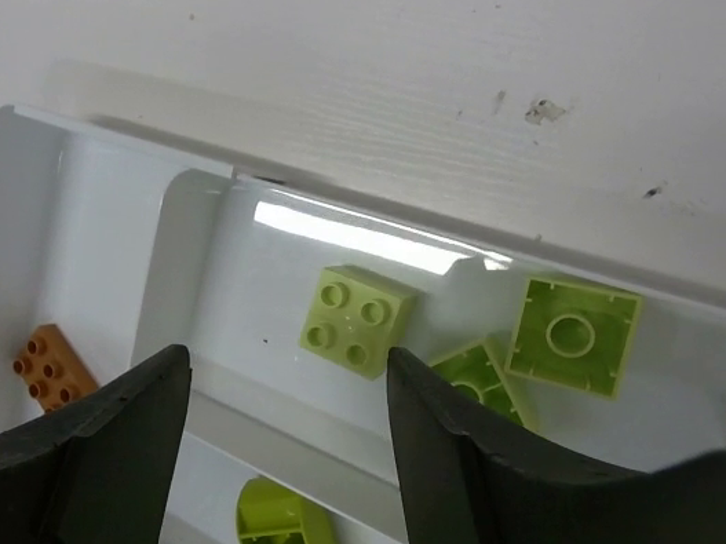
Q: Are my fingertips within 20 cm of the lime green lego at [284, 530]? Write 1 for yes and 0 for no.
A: 1
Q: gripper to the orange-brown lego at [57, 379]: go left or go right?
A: left
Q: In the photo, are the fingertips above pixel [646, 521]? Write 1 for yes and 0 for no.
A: 1
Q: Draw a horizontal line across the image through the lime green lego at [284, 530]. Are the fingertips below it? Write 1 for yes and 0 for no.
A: 0
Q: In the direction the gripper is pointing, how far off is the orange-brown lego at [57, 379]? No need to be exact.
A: approximately 6 cm
